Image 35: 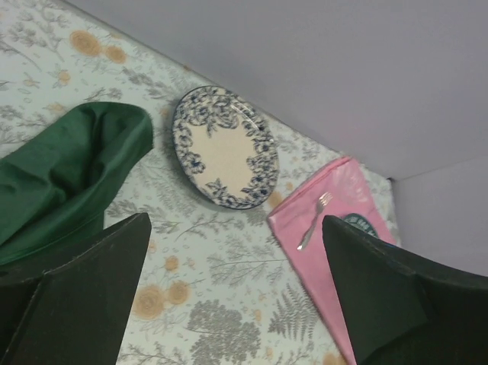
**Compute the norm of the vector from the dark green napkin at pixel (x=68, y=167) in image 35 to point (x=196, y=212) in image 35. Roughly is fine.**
18cm

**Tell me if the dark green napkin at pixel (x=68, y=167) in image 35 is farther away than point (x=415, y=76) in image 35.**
no

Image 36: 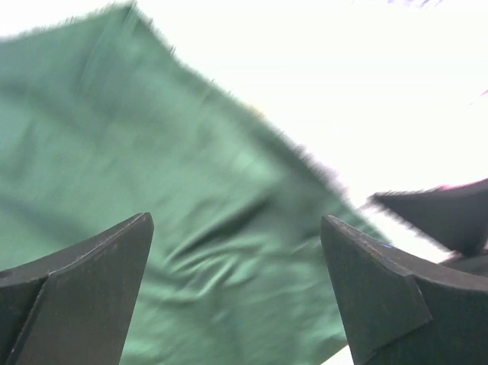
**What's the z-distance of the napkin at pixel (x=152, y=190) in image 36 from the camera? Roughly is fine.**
25cm

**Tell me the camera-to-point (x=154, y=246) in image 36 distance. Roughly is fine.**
27cm

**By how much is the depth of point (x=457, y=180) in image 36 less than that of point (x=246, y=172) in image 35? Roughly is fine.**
16cm

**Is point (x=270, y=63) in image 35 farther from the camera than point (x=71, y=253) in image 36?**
yes

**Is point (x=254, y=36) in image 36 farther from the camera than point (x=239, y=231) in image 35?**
no

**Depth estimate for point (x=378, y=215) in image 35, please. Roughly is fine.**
77cm

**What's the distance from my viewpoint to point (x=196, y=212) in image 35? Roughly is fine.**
44cm

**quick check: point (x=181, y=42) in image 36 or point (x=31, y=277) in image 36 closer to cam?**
point (x=31, y=277) in image 36

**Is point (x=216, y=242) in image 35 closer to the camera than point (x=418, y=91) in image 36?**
no

